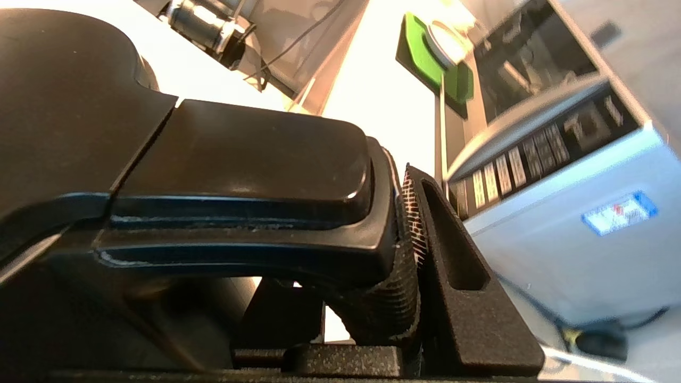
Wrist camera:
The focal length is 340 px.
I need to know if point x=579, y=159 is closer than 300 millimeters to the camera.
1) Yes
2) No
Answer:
2) No
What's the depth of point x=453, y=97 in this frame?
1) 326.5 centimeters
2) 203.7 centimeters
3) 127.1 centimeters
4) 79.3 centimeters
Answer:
4) 79.3 centimeters
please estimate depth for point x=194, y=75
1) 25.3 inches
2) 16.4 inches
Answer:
2) 16.4 inches
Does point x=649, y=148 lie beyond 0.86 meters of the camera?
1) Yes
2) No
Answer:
2) No
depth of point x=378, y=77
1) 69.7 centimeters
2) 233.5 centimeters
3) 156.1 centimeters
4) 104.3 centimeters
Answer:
1) 69.7 centimeters
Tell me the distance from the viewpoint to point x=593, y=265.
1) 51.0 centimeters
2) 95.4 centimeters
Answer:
1) 51.0 centimeters
